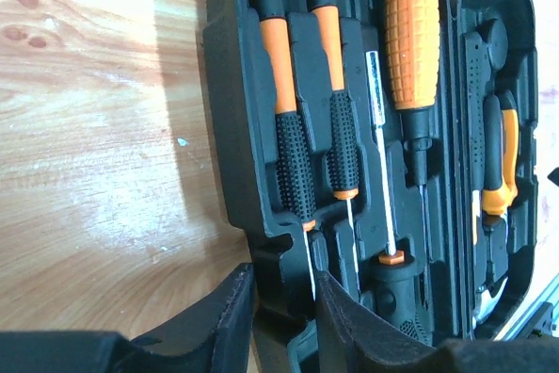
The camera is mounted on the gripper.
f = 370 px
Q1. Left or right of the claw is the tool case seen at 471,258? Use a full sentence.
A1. Measured against the claw, the tool case lies right.

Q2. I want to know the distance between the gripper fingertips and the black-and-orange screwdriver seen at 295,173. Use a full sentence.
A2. The black-and-orange screwdriver seen at 295,173 sits 0.041 m from the gripper's fingertips.

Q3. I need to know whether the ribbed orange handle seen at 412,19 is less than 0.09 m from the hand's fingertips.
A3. nope

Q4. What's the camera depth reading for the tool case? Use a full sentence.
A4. In this image, the depth of the tool case is roughly 0.239 m.

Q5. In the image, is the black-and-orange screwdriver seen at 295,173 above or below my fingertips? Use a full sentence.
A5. The black-and-orange screwdriver seen at 295,173 appears above the fingertips in the image.

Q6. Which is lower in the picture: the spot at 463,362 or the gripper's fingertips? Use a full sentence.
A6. The spot at 463,362 is lower in the picture.

